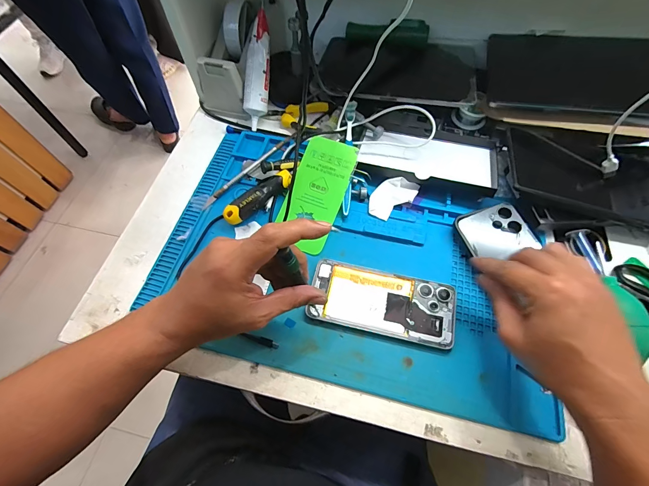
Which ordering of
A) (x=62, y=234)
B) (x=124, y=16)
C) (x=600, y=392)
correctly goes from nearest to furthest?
(x=600, y=392)
(x=124, y=16)
(x=62, y=234)

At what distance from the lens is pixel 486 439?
0.31 metres

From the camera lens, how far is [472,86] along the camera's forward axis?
1.535ft

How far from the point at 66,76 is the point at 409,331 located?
220.6 centimetres

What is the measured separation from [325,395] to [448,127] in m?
0.43

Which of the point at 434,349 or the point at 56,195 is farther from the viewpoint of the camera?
the point at 56,195

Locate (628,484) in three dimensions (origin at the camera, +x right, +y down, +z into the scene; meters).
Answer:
(0.207, 0.165, 0.214)

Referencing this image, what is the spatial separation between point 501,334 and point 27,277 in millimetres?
1659

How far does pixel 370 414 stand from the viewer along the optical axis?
1.055 ft

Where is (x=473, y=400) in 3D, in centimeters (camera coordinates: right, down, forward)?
(15.3, 16.2, 32.3)

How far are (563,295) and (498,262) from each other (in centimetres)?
6.5

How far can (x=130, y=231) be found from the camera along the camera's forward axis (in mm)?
424

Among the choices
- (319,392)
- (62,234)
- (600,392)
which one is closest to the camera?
(600,392)

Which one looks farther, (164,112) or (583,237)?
(164,112)

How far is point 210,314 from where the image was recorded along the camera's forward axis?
0.26 meters

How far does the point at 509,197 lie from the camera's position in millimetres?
435

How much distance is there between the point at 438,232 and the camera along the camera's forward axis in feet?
1.35

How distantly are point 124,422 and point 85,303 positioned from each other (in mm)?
852

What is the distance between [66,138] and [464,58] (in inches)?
58.58

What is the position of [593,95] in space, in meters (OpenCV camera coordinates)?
(0.450, -0.247, 0.526)

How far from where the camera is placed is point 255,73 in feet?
1.53

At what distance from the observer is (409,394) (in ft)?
1.08

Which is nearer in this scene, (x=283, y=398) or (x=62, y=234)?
(x=283, y=398)
